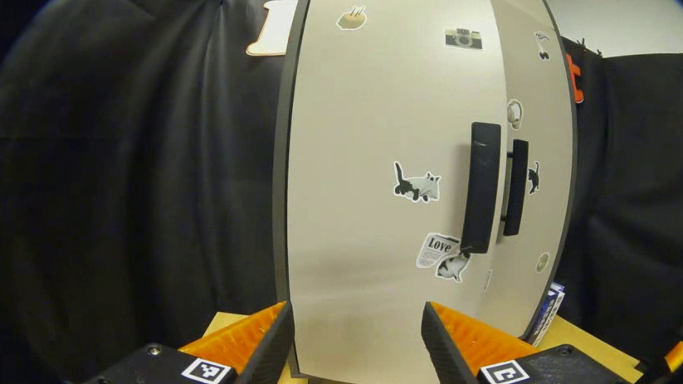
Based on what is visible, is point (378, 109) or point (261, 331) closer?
point (261, 331)

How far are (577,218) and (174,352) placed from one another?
1.30 metres

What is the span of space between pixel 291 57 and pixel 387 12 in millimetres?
114

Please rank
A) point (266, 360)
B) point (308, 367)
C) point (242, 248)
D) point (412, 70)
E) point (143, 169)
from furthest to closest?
point (242, 248) > point (143, 169) > point (308, 367) > point (412, 70) > point (266, 360)

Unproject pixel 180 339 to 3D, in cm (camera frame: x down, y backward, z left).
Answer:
(46.7, -52.9, 46.1)

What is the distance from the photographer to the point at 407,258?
24.2cm

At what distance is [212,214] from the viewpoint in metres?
0.69

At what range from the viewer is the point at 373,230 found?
24.4 cm

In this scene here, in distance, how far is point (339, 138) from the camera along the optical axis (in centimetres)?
23.7

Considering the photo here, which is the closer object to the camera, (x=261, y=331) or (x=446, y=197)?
(x=261, y=331)

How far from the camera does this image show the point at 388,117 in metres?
0.23

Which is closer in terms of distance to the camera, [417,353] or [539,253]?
[417,353]

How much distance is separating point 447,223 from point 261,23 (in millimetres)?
854

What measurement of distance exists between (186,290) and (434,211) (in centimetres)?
69.1

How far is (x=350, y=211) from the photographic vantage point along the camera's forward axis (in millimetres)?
245

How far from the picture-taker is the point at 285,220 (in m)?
0.25

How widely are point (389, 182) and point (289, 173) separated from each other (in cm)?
9.4

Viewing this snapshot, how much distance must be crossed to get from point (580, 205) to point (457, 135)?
3.510ft

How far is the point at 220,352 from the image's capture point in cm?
8.1

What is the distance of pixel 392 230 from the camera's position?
0.790 ft

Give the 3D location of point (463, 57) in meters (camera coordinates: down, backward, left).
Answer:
(-0.147, -0.204, -0.115)

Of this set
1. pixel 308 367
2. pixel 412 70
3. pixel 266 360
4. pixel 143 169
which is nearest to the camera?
pixel 266 360

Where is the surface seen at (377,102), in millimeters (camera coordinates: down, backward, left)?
(-93, -227, -32)
